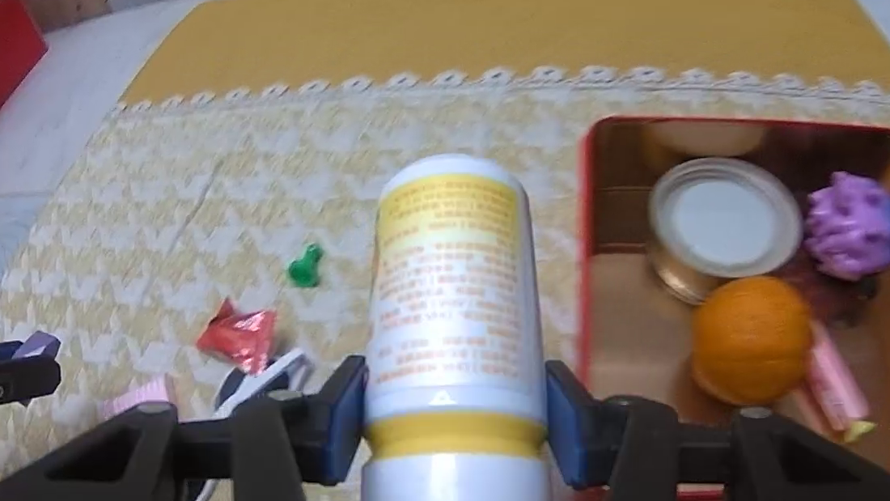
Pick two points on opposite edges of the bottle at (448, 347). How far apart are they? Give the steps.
Physical span ≈ 3.8 cm
Edge pixels: (366, 347), (542, 347)
Apparent span = 542 - 366 = 176 px
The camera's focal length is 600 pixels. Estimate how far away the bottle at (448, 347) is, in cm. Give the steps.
Distance from the camera = focal length * physical span / apparent span = 600 * 3.8 / 176 = 13.0 cm
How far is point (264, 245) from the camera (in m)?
0.354
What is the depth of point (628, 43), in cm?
42.8
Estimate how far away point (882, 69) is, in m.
0.376
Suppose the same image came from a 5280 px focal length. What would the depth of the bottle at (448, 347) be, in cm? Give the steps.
Distance from the camera = focal length * physical span / apparent span = 5280 * 3.8 / 176 = 114.0 cm
